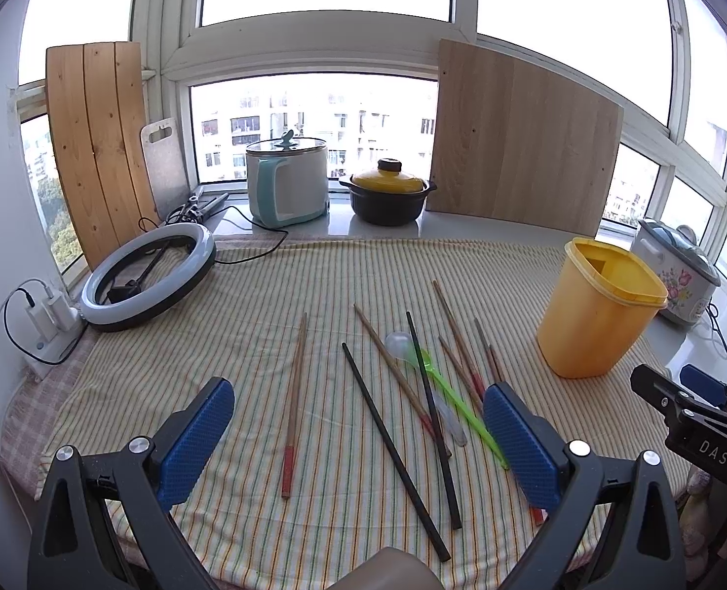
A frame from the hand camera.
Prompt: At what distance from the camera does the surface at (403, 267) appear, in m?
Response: 0.467 m

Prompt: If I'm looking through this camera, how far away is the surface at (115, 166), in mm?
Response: 392 mm

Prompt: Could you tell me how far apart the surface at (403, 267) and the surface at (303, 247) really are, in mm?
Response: 168 mm

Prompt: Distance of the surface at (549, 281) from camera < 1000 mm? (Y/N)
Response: Y

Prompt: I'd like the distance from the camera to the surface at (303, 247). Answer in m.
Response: 0.494 m

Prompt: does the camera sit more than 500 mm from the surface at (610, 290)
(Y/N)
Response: N

